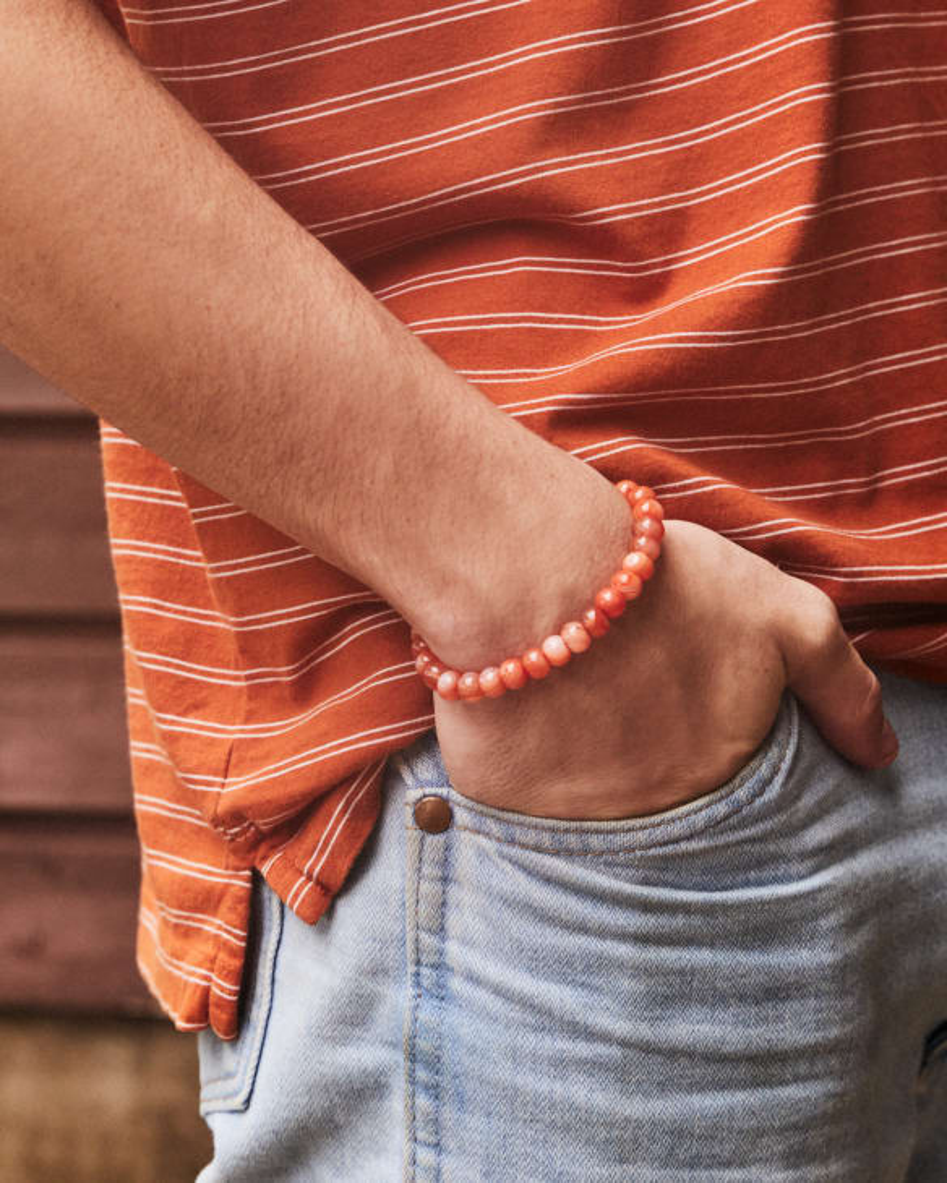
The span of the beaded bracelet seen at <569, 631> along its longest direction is 3 inches.
